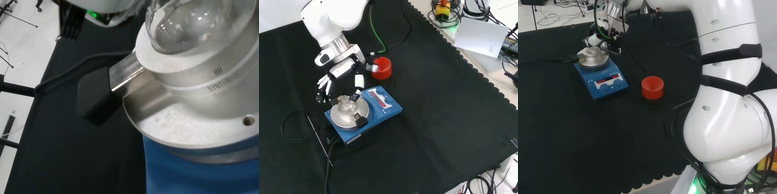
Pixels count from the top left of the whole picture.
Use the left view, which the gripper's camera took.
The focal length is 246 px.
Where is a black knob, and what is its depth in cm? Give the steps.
Position in the image: (97, 95)
Endpoints: (75, 106), (112, 91)
Size in pixels = √((112 − 75)² + (106 − 91)²) = 40 px
True size ≈ 2.9 cm
Depth = focal length × true size / size in pixels = 246 × 2.9 / 40 = 17.8 cm
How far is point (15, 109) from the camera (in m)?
2.44
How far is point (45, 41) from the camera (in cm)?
301.9
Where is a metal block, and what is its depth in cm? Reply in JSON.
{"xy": [190, 97], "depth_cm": 15.5}
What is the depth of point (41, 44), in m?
3.04
